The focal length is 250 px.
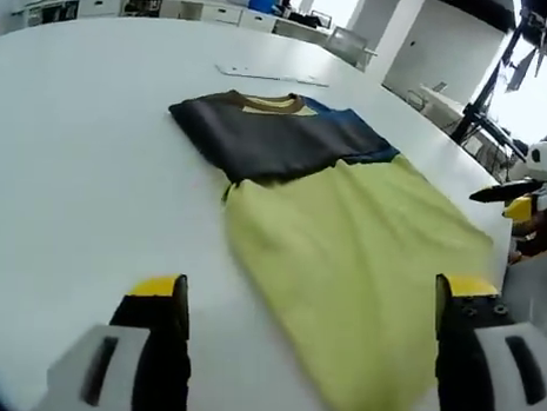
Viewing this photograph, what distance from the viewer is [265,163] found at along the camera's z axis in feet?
0.816

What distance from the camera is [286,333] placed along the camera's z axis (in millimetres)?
151

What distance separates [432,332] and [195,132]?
311mm

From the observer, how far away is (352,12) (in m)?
3.881

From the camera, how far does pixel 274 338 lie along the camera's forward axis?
147 millimetres

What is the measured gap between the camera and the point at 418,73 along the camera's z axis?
3.767m

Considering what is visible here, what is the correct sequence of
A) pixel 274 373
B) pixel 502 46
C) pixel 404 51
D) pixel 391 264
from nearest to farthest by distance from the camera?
1. pixel 274 373
2. pixel 391 264
3. pixel 502 46
4. pixel 404 51

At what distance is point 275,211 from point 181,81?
0.289 m

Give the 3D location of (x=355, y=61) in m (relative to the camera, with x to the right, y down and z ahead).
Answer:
(0.930, -1.667, 2.425)

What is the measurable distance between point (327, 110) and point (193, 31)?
56.0 centimetres

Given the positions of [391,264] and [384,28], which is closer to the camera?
[391,264]

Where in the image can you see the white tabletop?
(62, 167)

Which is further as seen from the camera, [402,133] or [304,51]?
[304,51]

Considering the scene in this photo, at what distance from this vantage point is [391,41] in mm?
3269

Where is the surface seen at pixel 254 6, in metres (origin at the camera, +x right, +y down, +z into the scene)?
(-0.280, -2.021, 1.958)

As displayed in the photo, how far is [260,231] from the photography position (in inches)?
7.51

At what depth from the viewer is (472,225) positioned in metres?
0.300

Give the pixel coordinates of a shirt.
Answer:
(333, 238)

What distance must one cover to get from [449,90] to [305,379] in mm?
5132
